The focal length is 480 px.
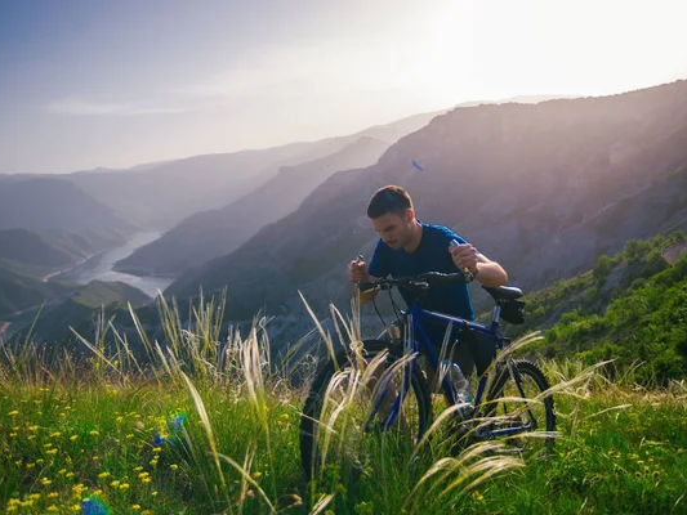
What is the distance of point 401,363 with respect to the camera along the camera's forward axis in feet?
8.89

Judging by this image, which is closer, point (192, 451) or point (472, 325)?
point (192, 451)

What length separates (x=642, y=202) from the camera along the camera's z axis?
5762cm

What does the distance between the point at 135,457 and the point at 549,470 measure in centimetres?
291

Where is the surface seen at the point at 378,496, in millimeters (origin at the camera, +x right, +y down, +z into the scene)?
(191, 1320, 2649)

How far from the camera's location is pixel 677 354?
8.42m

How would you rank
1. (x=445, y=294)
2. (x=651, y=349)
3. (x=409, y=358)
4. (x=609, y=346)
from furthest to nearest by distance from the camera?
(x=609, y=346) > (x=651, y=349) > (x=445, y=294) > (x=409, y=358)

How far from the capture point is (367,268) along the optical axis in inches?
169

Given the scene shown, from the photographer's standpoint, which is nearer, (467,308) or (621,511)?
(621,511)

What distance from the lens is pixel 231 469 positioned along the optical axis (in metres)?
3.09

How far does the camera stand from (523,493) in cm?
297

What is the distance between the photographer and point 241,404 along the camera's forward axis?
135 inches

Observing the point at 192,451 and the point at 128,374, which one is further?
the point at 128,374

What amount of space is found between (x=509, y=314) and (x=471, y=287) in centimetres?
6539

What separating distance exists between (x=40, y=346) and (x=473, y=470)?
6080 mm

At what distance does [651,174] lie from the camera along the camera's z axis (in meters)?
66.8

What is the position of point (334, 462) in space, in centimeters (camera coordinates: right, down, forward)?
(-6, 125, 290)

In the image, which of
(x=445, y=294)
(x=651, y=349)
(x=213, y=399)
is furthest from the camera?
(x=651, y=349)

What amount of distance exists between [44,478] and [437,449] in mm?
2473

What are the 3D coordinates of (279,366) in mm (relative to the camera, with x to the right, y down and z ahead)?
(-631, 1065, 4671)

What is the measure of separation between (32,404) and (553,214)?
78.0 metres

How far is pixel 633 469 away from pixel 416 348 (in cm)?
181

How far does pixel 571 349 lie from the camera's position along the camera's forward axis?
17.7 meters
